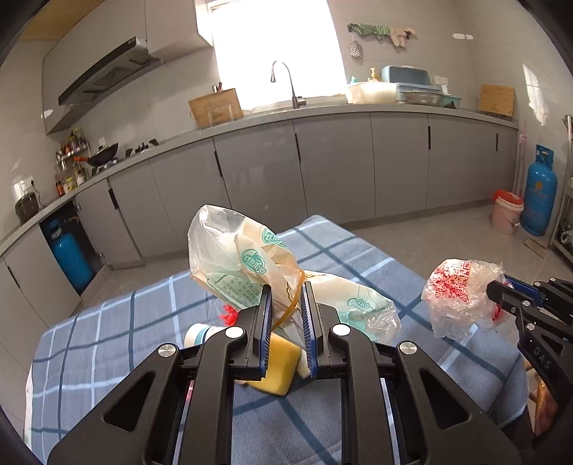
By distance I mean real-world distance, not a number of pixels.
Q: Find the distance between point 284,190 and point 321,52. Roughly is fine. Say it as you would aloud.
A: One hundred sixteen centimetres.
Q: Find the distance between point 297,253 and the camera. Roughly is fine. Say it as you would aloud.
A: Forty-five centimetres.
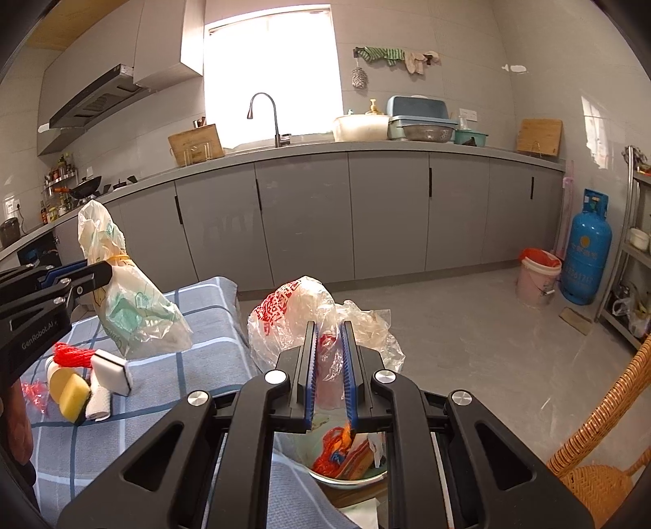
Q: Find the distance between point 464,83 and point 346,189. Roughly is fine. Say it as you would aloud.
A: One hundred forty-six centimetres.
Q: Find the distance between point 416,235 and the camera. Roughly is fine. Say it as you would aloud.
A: One hundred twenty-four centimetres.
